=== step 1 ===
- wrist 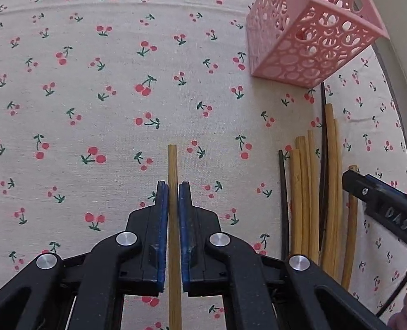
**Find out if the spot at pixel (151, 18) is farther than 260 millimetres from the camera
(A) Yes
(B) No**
B

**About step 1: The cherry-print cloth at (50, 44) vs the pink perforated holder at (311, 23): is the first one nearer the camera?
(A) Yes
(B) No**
B

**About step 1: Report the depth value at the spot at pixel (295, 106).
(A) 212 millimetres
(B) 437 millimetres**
A

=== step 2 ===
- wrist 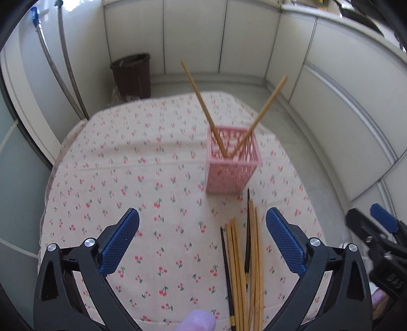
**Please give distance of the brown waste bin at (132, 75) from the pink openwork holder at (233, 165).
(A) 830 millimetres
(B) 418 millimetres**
A

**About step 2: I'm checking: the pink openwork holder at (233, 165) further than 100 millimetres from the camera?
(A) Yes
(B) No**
A

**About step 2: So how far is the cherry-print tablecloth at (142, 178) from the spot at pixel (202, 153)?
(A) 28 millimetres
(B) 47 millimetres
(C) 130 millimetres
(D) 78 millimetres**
C

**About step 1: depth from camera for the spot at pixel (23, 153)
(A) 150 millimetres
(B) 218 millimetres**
A

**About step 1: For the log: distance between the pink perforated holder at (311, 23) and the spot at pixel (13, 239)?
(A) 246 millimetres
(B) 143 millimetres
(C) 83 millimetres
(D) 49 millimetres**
A

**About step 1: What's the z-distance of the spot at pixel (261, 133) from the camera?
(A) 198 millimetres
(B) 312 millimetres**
A

